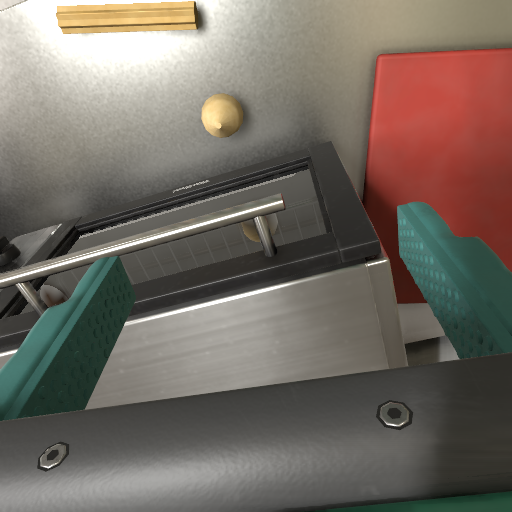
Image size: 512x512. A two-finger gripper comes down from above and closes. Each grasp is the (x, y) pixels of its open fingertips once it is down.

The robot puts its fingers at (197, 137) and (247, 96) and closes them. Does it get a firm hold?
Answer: Yes

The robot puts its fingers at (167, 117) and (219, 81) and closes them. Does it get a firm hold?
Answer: No

